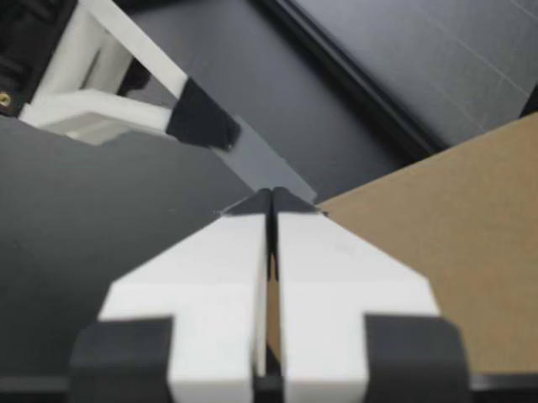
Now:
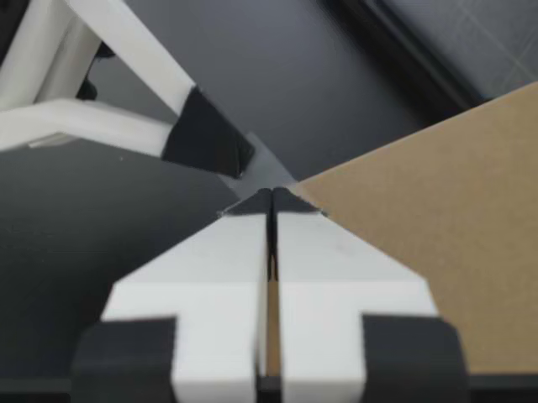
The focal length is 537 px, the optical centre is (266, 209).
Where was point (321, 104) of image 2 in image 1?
[328, 163]
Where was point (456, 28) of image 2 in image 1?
[432, 100]
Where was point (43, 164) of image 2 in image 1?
[111, 215]
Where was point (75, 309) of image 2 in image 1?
hidden
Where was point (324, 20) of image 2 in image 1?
[329, 98]
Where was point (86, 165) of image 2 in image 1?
[144, 215]
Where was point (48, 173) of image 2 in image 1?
[116, 221]
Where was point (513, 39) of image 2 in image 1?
[476, 107]
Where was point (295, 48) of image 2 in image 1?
[306, 120]
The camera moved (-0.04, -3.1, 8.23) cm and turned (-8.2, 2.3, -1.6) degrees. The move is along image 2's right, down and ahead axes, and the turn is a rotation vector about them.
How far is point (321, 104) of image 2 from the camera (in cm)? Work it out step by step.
In image 1: (328, 163)
Lens distortion: small
Corrected for the turn = (328, 163) rotated by (8.2, -2.3, 1.6) degrees = (310, 86)
Shift in y = 86 - 104 = -18 px
Pixels from centre = 86 - 209 = -123 px
Depth = (focal length * move down - pixels from centre * move ahead) / shift = (537 * (-3.1) - (-123) * 8.23) / (-18) = (-1664.7 - (-1012.29)) / (-18) = -652.41 / (-18) = 36.2 cm
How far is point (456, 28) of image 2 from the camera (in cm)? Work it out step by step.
In image 1: (432, 100)
Lens distortion: small
Corrected for the turn = (432, 100) rotated by (8.2, -2.3, 1.6) degrees = (419, 23)
Shift in x = 419 - 456 = -37 px
Pixels from centre = 419 - 266 = 153 px
Depth = (focal length * move right - pixels from centre * move ahead) / shift = (537 * (-0.04) - 153 * 8.23) / (-37) = (-21.48 - 1259.19) / (-37) = -1280.67 / (-37) = 34.6 cm
